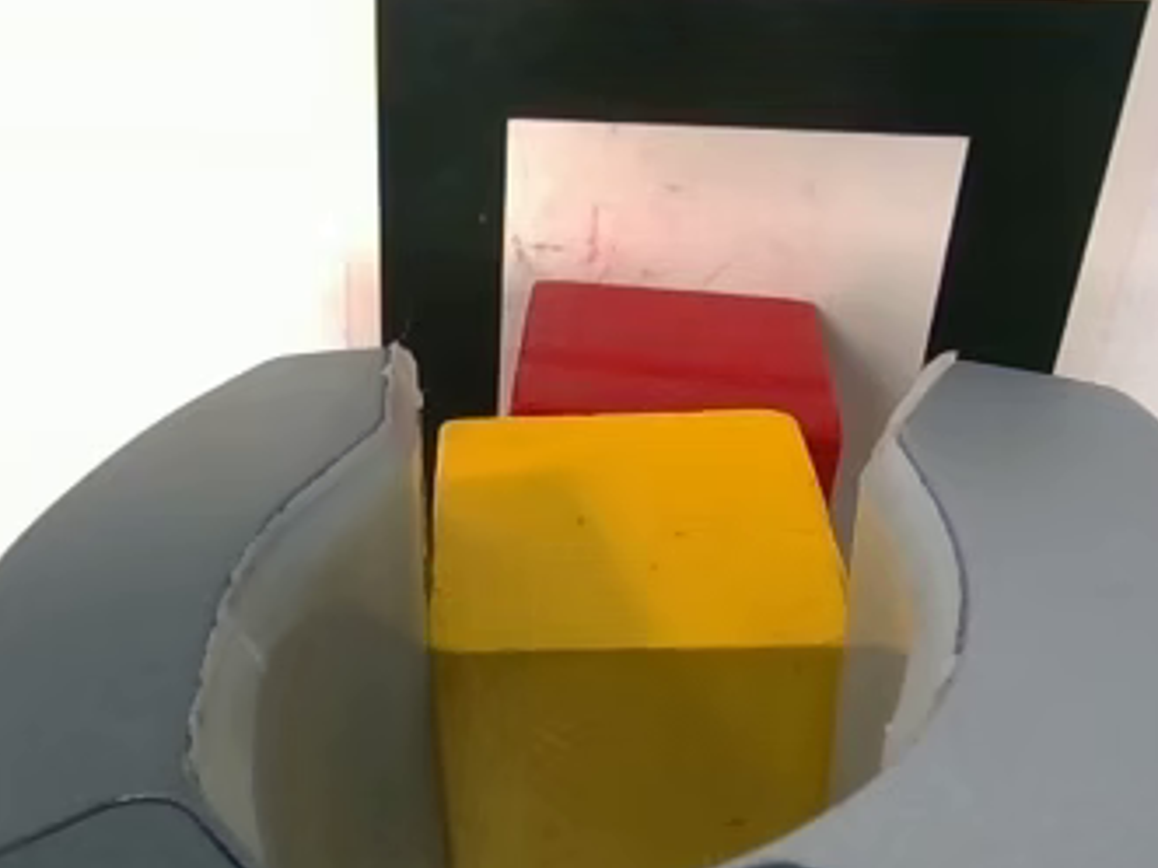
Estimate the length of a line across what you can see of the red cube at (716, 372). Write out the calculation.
Actual span ~ 4.3 cm
Edge pixels: (525, 323), (837, 403)
Span in pixels = sqrt((837 - 525)**2 + (403 - 323)**2) = 322 px
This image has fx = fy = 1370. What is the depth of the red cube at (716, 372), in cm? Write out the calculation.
Depth = focal length * actual span / span in pixels = 1370 * 4.3 / 322 = 18.3 cm
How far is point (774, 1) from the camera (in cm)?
17.4
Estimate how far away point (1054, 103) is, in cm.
17.5
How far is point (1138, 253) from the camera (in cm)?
18.4
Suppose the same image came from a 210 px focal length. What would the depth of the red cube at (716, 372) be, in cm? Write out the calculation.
Depth = focal length * actual span / span in pixels = 210 * 4.3 / 322 = 2.8 cm
